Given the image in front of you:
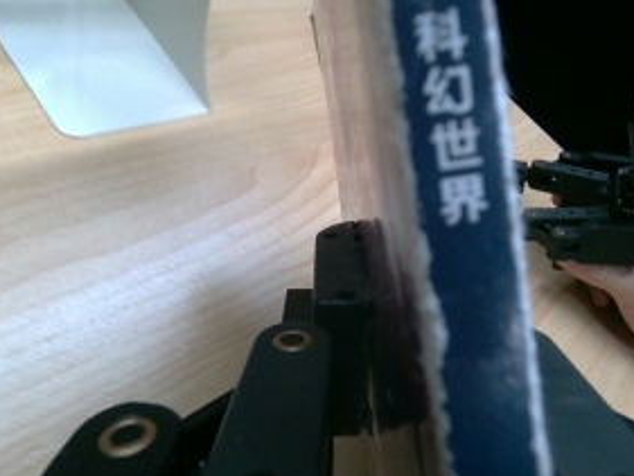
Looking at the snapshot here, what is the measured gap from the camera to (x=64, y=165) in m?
0.230

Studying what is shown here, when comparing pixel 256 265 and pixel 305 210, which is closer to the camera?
pixel 256 265

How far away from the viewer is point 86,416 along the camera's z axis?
176 millimetres

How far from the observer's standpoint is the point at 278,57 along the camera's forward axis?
0.355 m

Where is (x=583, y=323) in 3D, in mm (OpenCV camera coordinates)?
(180, 58, 327)

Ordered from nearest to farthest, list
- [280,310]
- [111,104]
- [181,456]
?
[181,456]
[280,310]
[111,104]

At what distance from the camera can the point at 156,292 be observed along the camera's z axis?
212 millimetres

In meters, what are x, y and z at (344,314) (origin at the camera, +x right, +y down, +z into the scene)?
(0.005, 0.013, 0.085)

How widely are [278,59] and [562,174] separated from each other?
214 millimetres

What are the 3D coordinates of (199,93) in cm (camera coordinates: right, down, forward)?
(-7.0, -8.6, 29.3)

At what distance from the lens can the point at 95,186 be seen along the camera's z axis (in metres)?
0.231

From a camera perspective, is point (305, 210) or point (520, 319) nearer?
point (520, 319)

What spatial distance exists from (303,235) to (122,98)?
0.125 meters

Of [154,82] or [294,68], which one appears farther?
[294,68]

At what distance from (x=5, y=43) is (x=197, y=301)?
0.570 ft

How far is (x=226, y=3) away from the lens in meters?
0.369

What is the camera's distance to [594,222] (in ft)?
0.918

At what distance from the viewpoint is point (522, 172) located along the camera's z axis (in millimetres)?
344

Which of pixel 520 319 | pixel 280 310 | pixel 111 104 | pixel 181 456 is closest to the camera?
pixel 520 319

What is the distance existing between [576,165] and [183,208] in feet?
0.850

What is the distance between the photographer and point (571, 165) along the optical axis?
1.078ft

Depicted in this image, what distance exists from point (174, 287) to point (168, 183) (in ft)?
0.196
